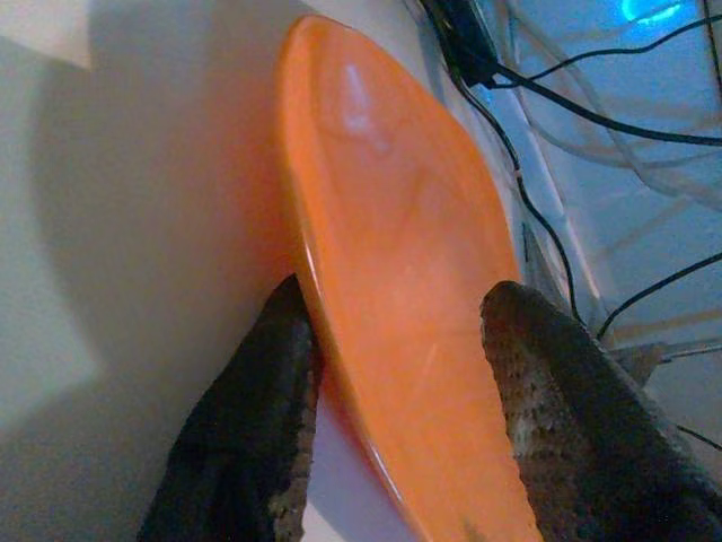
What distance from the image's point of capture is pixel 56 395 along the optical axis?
6.9 cm

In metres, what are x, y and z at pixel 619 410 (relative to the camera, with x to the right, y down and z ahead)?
(0.034, 0.018, 0.060)

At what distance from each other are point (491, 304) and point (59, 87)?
9.2 centimetres

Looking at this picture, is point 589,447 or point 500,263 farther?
point 500,263

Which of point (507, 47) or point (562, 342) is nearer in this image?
point (562, 342)

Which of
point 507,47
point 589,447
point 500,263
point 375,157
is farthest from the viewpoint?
point 507,47

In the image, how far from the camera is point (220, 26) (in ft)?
0.389

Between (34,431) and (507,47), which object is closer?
(34,431)

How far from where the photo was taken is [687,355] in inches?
23.63

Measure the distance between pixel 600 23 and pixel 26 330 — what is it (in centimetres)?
46.9

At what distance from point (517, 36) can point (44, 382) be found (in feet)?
1.499

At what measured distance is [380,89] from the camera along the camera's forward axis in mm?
171

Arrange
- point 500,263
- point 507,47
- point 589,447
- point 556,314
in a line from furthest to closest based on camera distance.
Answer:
point 507,47, point 500,263, point 556,314, point 589,447

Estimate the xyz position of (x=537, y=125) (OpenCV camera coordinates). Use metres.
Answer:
(0.180, -0.151, 0.464)

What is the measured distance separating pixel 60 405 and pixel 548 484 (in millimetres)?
75

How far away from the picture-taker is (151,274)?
8.6 centimetres

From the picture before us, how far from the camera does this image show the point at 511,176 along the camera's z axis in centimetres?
46.9

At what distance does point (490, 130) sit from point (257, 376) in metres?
0.421

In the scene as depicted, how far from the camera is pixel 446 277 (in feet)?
0.636

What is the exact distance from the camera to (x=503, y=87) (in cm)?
43.0

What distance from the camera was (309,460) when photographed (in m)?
0.074

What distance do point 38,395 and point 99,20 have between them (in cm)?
7.4

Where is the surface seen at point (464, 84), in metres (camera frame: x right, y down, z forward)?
(0.091, -0.167, 0.401)
